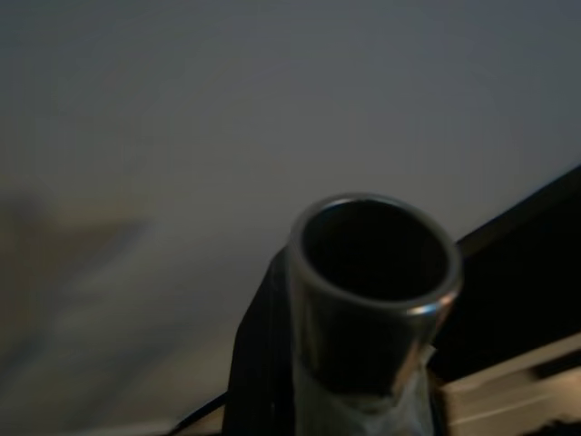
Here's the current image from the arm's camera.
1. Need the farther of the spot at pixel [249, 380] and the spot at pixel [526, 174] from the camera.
the spot at pixel [526, 174]
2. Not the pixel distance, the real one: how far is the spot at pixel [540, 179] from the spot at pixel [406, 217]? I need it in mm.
My estimate is 255 millimetres.
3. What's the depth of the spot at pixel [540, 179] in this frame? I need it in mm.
Roughly 264 millimetres from the viewpoint.
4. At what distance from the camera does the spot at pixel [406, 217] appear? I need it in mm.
Depth: 69 millimetres.
